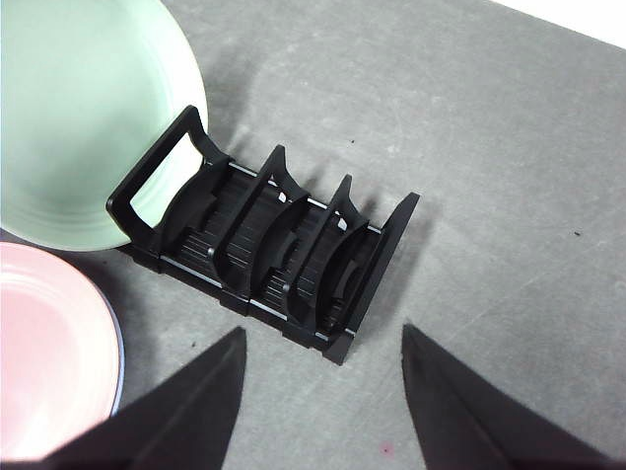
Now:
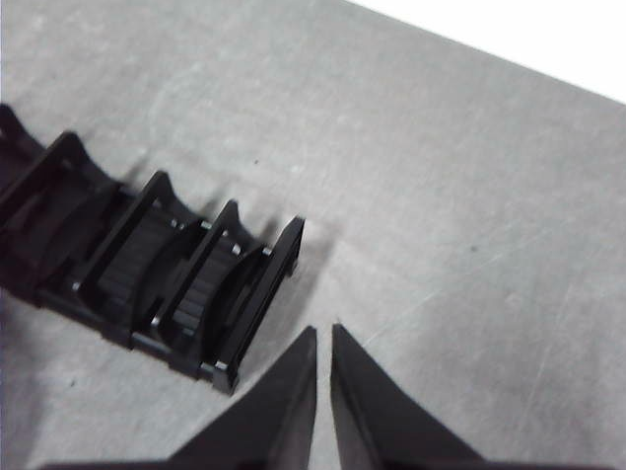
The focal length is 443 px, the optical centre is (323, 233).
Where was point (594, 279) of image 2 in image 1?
out of view
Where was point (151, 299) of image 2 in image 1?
[265, 268]
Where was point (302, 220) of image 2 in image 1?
[417, 196]
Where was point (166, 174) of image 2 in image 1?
[283, 148]
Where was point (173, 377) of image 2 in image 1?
[285, 344]
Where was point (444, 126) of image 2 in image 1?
[541, 109]
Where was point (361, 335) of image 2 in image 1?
[464, 314]
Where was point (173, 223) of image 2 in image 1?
[282, 198]
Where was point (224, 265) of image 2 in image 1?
[330, 239]
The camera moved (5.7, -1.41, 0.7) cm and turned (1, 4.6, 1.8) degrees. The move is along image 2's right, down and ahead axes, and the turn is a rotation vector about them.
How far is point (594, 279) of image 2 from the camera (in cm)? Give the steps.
Match in image 1: out of view, so can't triangulate
Depth ~ 42.1 cm
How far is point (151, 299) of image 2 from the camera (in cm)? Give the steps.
Match in image 1: (265, 268)
Lens distortion: small
Corrected for the turn = (265, 268) rotated by (-1, -4.6, -1.8) degrees = (230, 279)
Parallax in x = 230 - 151 = 79 px
Pixels from centre = 230 - 323 = -93 px
Depth = (focal length * move right - pixels from centre * move ahead) / parallax = (443 * 5.7 - (-93) * 0.7) / 79 = (2525.1 - (-65.1)) / 79 = 2590.2 / 79 = 32.8 cm
